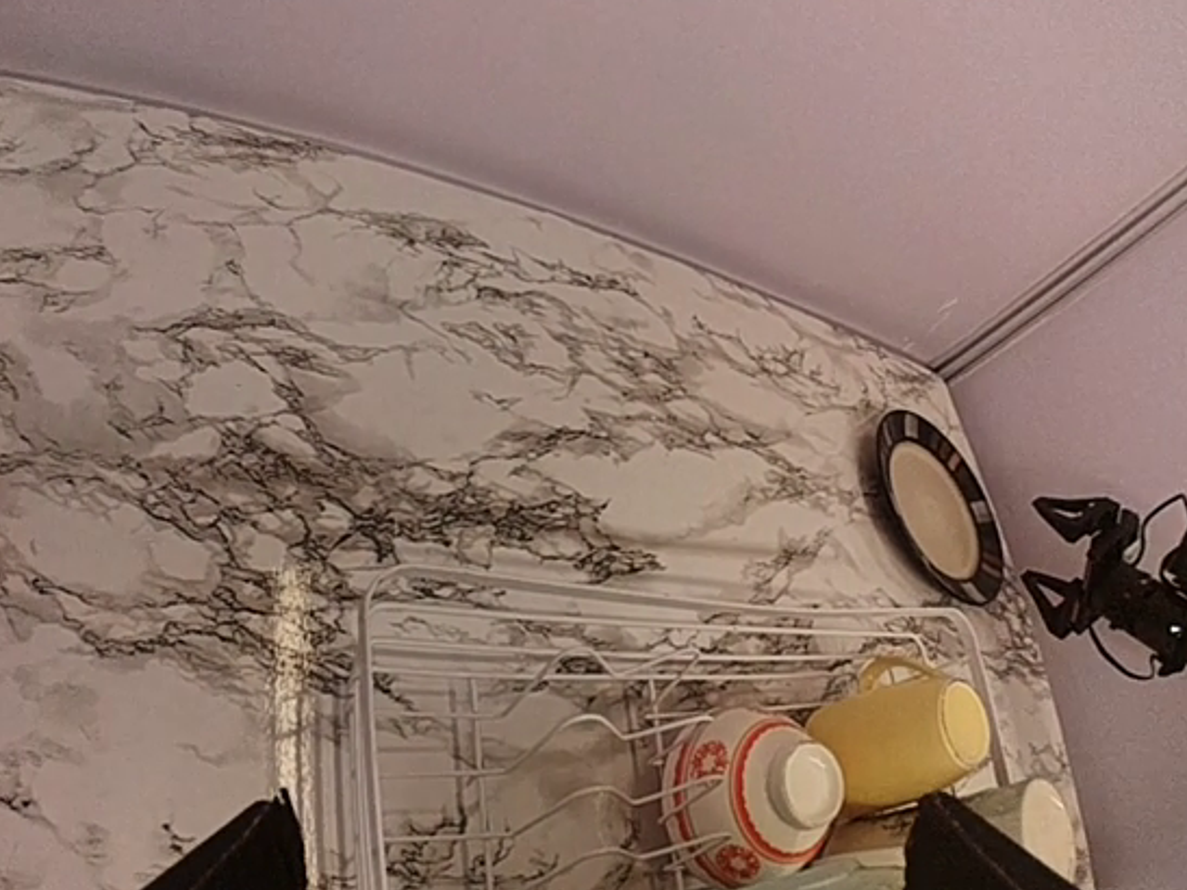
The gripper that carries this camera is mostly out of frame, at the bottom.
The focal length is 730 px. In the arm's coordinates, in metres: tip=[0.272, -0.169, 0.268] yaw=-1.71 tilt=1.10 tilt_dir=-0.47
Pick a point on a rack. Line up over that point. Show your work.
Rack: at (521, 708)
Spot straight below the gripper: (296, 859)
Gap right in the picture ≈ 0.112 m
Gap up in the picture ≈ 0.093 m
Picture right, in the arm's axes = (cos(yaw), sin(yaw)) = (cos(-1.71), sin(-1.71)) = (-0.139, -0.990)
Picture up, in the arm's axes = (-sin(yaw), cos(yaw)) = (0.990, -0.139)
Move = gap right × picture right + gap up × picture up = 0.112 × (-0.139, -0.990) + 0.093 × (0.990, -0.139) = (0.077, -0.124) m
Target = tip + move = (0.272, -0.169) + (0.077, -0.124) = (0.349, -0.293) m
Length of the move = √(0.077² + (-0.124)²) = 0.146 m
Lined up before moving (within 0.02 m)? 0.146 ≥ 0.02, so no
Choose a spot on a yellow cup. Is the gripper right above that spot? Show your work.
Yellow cup: at (901, 741)
Spot straight below the gripper: (296, 859)
Gap right in the picture ≈ 0.301 m
Gap up in the picture ≈ 0.066 m
Picture right, in the arm's axes = (cos(yaw), sin(yaw)) = (cos(-1.71), sin(-1.71)) = (-0.139, -0.990)
Picture up, in the arm's axes = (-sin(yaw), cos(yaw)) = (0.990, -0.139)
Move = gap right × picture right + gap up × picture up = 0.301 × (-0.139, -0.990) + 0.066 × (0.990, -0.139) = (0.024, -0.307) m
Target = tip + move = (0.272, -0.169) + (0.024, -0.307) = (0.296, -0.476) m
Length of the move = √(0.024² + (-0.307)²) = 0.308 m
Lined up (within 0.02 m)? 0.308 ≥ 0.02, so no
